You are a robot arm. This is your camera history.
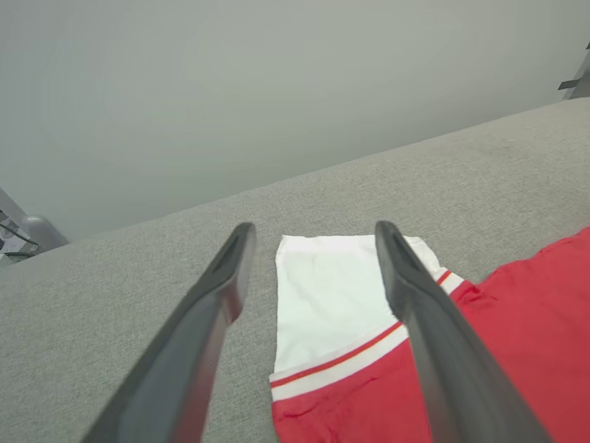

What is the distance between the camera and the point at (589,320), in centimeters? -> 19.5
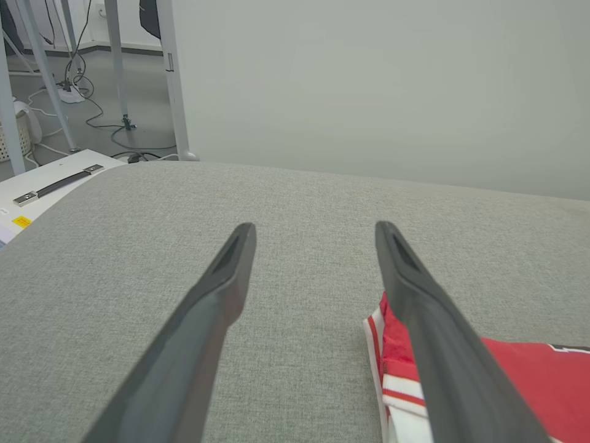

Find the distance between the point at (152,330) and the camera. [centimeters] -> 21.4
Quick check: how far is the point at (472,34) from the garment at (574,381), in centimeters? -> 48.5
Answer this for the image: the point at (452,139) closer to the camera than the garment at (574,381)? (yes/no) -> no
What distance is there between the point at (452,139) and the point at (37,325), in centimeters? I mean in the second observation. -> 63.0
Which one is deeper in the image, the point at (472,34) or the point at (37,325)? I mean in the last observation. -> point at (472,34)
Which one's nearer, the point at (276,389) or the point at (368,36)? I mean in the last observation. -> point at (276,389)
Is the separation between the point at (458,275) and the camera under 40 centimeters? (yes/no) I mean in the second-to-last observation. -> yes
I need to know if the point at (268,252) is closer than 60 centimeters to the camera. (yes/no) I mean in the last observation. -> yes
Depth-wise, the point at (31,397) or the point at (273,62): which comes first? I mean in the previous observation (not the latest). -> point at (31,397)
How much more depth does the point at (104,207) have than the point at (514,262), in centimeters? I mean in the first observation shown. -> 23.9
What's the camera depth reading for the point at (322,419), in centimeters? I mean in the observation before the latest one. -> 17.3
